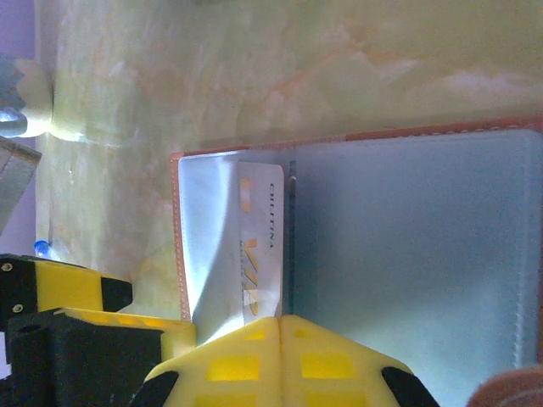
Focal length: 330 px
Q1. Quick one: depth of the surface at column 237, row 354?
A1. About 7.1 centimeters.

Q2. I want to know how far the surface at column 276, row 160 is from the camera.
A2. The surface at column 276, row 160 sits about 12.1 centimeters away.

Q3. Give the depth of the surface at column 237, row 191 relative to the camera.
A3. The surface at column 237, row 191 sits about 12.3 centimeters away.

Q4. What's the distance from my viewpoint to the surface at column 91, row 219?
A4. 29.1 centimeters or so.

